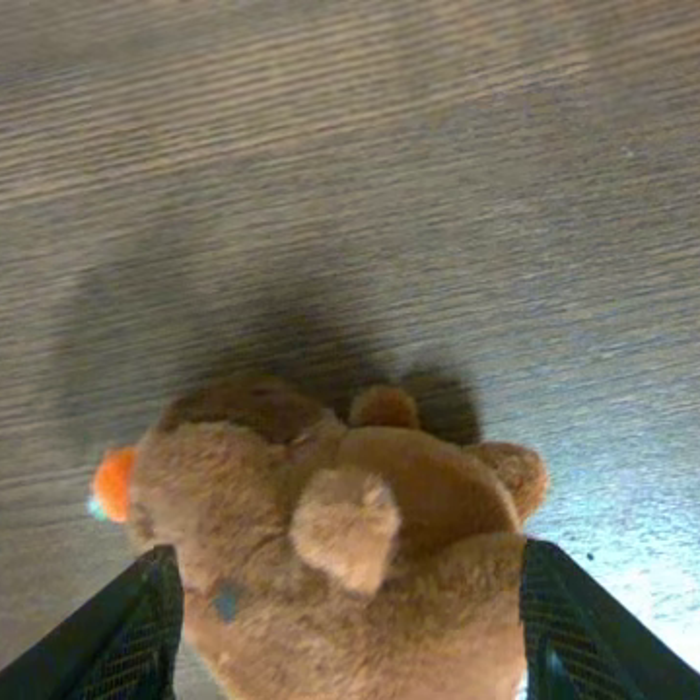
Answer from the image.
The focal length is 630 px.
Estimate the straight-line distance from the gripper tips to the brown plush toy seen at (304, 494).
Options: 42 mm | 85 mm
42 mm
